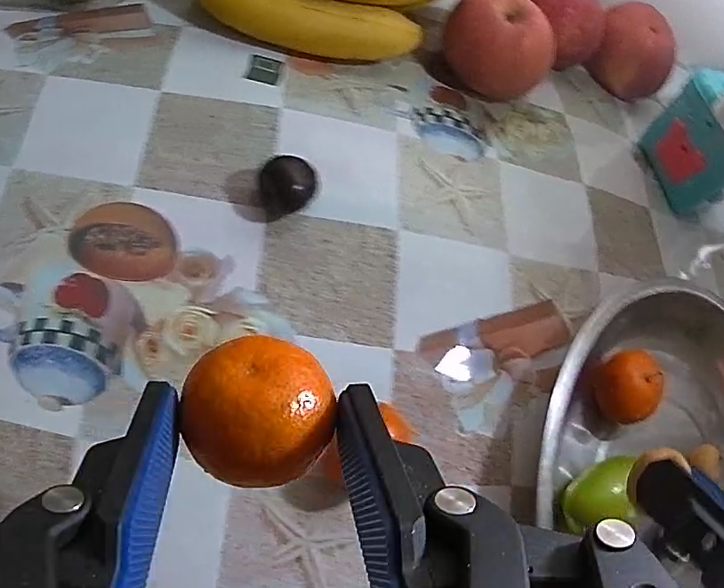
**Question:** Could you estimate how far the surface at (135, 490) is from the camera?
**Answer:** 2.9 inches

**Question:** Could you estimate how far the surface at (157, 577) is from the camera?
**Answer:** 7.5 inches

**Question:** Could you estimate how far the surface at (407, 142) is from the camera?
**Answer:** 11.9 inches

**Question:** Could you estimate how far the surface at (259, 360) is from the camera?
**Answer:** 4.6 inches

**Question:** Could you estimate how far the surface at (138, 6) is from the camera?
**Answer:** 11.5 inches

**Question:** Could you estimate how far the surface at (301, 62) is from the camera?
**Answer:** 12.1 inches

**Question:** I want to know how far the surface at (138, 6) is from the surface at (598, 62).
**Answer:** 13.7 inches

**Question:** Say whether the surface at (598, 62) is located less than 9 inches from the camera that shot this. Yes or no?
**Answer:** no

